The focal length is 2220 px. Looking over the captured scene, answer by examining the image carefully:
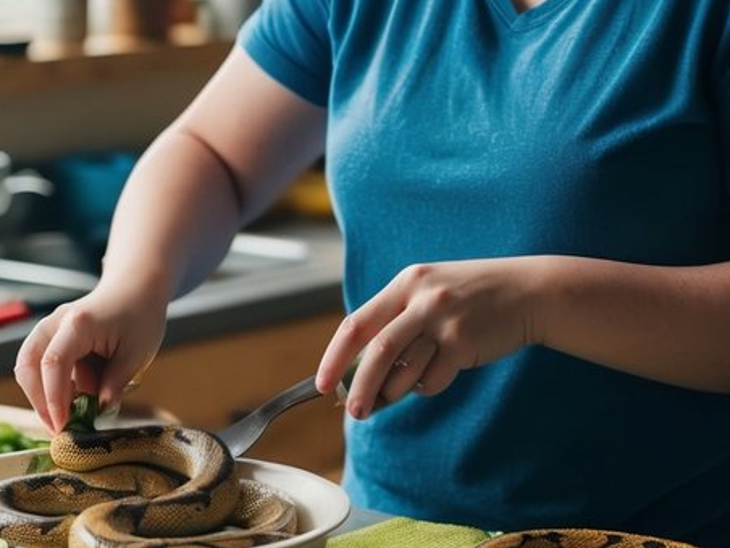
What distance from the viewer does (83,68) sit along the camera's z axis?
348 cm

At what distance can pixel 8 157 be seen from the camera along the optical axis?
3405 millimetres

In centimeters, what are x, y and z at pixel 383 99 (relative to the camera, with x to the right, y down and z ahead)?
(2, -15, 194)

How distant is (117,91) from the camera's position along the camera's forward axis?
3.62 metres

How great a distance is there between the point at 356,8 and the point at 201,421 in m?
1.12

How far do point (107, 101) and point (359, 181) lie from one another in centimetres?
172

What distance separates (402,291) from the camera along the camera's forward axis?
1550mm

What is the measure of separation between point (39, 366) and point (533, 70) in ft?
1.56

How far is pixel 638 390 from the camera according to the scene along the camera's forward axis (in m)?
1.85

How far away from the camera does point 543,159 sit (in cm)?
182

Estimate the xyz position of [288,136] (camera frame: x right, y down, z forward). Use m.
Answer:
(-0.07, -0.13, 2.12)

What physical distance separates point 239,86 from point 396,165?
263mm

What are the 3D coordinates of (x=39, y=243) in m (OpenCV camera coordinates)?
(-0.48, -0.05, 3.28)

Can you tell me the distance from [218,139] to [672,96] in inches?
19.9

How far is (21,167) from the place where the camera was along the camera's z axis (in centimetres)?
345

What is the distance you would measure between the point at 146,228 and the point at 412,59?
0.28 m

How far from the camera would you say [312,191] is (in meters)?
3.63

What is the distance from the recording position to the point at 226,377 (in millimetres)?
3043
